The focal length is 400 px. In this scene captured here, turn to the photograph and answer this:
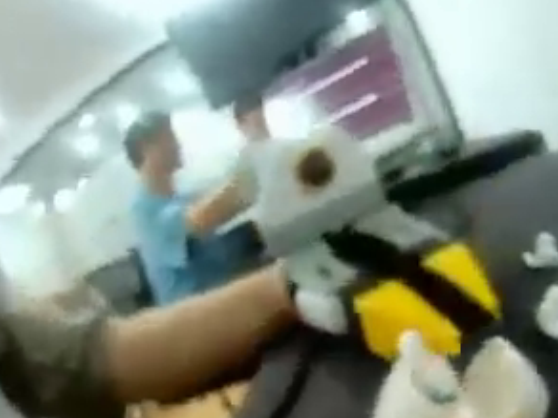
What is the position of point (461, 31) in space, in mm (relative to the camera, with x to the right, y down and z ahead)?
(721, -784, 1485)

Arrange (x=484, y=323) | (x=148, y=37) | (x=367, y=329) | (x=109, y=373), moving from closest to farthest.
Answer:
1. (x=484, y=323)
2. (x=367, y=329)
3. (x=109, y=373)
4. (x=148, y=37)

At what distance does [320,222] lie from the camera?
246 mm

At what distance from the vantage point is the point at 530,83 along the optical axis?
106.8 centimetres

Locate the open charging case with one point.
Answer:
(451, 401)

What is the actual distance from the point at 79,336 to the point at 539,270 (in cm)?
38.6

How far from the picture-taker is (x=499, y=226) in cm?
33.4

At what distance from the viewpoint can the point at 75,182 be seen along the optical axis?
3262 millimetres

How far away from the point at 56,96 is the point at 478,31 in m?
3.297

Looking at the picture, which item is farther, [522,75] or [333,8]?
[522,75]

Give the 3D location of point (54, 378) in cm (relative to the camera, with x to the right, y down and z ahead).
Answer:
(-22.0, 14.4, 31.4)

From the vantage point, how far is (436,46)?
1972 mm

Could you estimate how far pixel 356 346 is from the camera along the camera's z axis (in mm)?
240

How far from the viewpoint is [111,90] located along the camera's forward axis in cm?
307.4

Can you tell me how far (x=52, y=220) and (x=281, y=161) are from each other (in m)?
3.762

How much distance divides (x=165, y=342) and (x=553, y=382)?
1.002 feet

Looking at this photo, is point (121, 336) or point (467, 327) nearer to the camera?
point (467, 327)

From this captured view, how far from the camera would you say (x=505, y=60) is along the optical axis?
1173 millimetres
